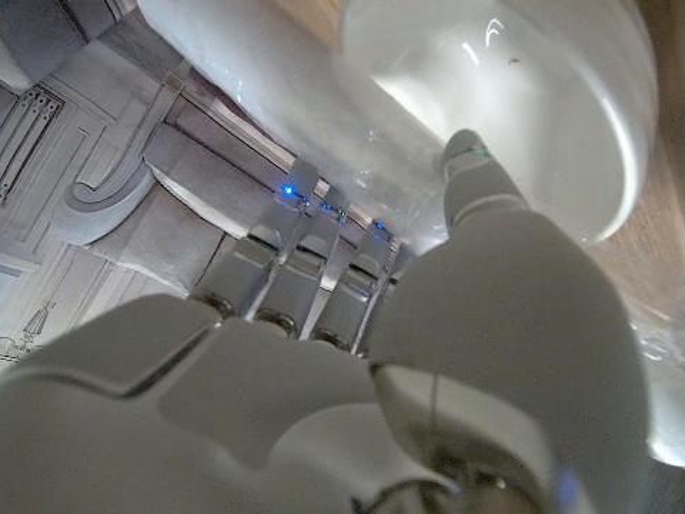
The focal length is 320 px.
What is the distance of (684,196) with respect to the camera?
12.9 centimetres

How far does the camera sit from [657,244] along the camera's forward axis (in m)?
0.161

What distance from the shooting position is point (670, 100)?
0.105 m

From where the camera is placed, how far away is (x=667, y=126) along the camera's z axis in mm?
112

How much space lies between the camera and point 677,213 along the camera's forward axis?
0.138m

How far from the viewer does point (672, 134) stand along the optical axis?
0.113 meters

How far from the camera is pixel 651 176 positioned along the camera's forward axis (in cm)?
13.3
